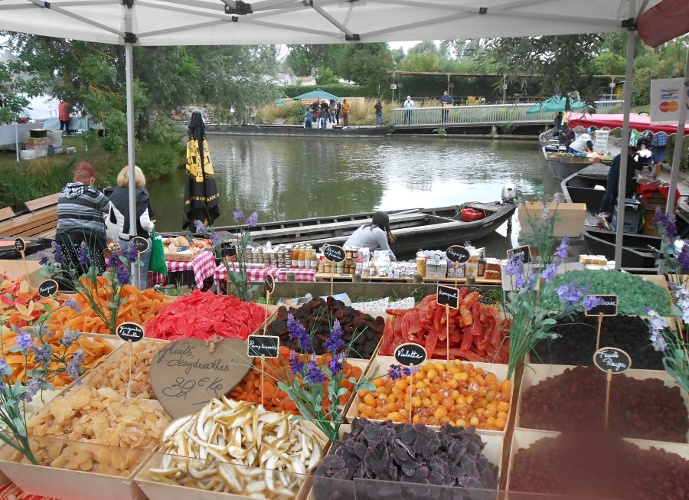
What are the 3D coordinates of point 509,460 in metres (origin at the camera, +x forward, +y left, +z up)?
(2.14, -0.61, -0.78)

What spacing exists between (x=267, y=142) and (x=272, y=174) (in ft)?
25.6

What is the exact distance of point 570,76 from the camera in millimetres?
4789

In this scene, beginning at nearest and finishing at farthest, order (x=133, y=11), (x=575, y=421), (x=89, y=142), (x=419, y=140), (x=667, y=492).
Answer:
1. (x=667, y=492)
2. (x=575, y=421)
3. (x=133, y=11)
4. (x=89, y=142)
5. (x=419, y=140)

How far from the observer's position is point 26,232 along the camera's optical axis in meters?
7.79

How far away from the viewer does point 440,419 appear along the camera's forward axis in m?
2.30

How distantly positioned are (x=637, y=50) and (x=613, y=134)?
11.6 m

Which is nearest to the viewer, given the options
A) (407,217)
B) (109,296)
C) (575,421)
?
(575,421)

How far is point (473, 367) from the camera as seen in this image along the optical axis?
2615 millimetres

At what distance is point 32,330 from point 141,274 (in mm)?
2821

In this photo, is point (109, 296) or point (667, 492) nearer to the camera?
point (667, 492)

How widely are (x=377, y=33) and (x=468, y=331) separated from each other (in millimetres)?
2315

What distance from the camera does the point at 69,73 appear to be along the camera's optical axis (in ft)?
39.1

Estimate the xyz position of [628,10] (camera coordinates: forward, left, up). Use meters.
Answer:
(3.45, -1.69, 1.43)

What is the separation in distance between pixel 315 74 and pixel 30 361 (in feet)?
134

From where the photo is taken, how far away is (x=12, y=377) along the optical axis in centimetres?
268

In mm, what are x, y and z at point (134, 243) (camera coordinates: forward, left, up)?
(3680, 1338, 44)

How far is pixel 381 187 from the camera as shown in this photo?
49.8 feet

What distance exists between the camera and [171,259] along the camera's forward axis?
5.56 metres

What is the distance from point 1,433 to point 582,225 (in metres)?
6.61

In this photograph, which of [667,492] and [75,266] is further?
[75,266]

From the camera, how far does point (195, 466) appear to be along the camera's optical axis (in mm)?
1976

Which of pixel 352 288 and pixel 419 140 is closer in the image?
pixel 352 288
